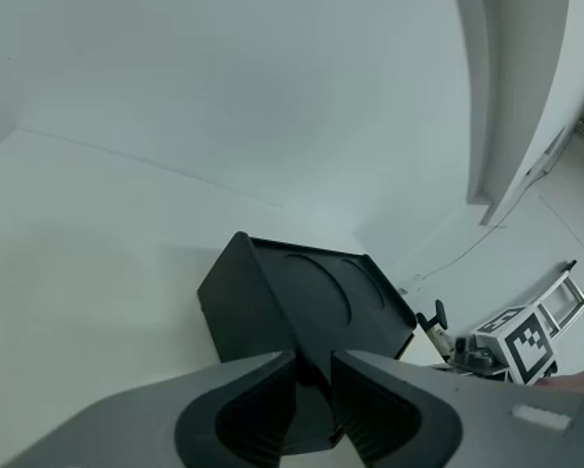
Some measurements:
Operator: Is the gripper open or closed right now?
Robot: The gripper looks partly open, with a gap between its fingers.
Operator: What distance separates the box at [313, 290] from the camera? [inches]
Robot: 5.5 inches.
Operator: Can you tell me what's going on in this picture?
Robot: A gripper with dark, rounded fingers is at a dark, box-like object on a pale surface, with another device carrying a black-and-white square marker off to the right.
Operator: whats closer to the camera the surface at [256, 233] or the surface at [361, 207]
Robot: The surface at [256, 233].
Operator: how far the box at [313, 290] from the surface at [256, 233]
[inches]
Robot: 6.9 inches.
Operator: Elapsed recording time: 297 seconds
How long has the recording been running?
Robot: It has been running for 297 seconds.
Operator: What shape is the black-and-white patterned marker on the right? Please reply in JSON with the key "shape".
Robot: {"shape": "square"}
